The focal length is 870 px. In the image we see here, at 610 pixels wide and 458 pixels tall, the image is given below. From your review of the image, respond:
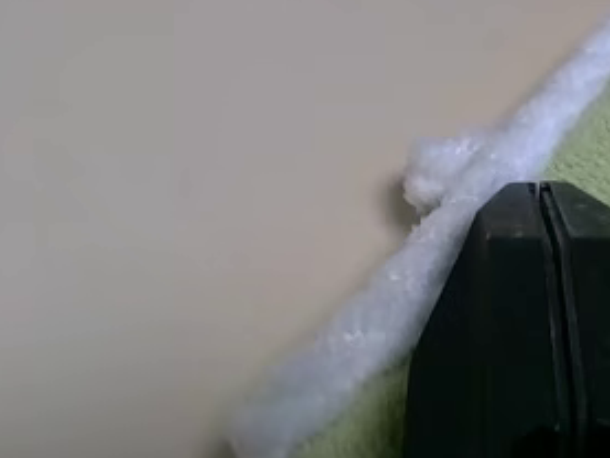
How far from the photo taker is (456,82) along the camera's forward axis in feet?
0.557

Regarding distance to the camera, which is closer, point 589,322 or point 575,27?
point 589,322

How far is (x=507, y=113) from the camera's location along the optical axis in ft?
0.537

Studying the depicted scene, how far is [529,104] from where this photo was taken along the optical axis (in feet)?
0.586

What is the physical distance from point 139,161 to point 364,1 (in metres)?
0.063

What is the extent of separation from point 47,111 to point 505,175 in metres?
0.084

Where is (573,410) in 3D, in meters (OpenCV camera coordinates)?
(0.031, 0.021, 0.099)

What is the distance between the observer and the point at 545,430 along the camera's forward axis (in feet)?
0.326

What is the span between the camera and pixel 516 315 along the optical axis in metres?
0.114

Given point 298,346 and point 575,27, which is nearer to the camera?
point 298,346

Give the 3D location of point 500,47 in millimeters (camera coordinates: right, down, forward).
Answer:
(41, -38, 177)

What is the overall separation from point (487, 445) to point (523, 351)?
1.4cm

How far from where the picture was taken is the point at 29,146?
0.157 metres

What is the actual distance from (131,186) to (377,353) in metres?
0.050

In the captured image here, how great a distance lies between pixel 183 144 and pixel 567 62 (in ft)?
0.279

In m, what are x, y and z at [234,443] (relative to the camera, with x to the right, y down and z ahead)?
(-0.009, 0.029, 0.125)

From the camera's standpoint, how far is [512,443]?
0.326ft

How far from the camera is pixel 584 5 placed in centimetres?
18.7

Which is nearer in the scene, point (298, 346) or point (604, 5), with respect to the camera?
point (298, 346)

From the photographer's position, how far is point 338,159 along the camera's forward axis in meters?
0.157

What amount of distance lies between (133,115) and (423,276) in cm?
6.0
